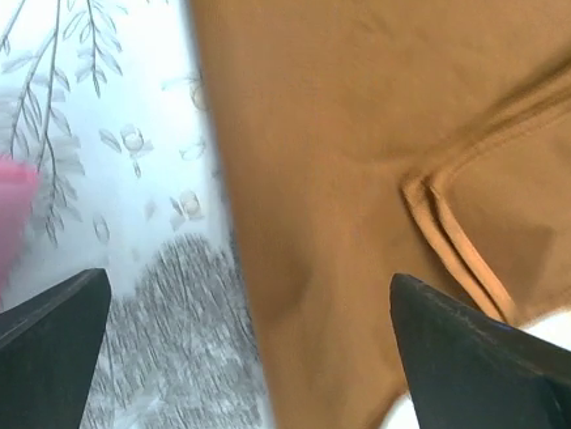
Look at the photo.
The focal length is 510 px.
camera-nearest of point 15,160 and point 383,80: Point 15,160
camera-nearest of point 524,327 and point 35,335: Point 35,335
camera-nearest of point 143,340 and point 507,232: Point 143,340
point 143,340 → point 35,335 length: 8 centimetres
point 493,38 camera range: 20 centimetres
Euclidean point 493,38–point 507,232: 8 centimetres
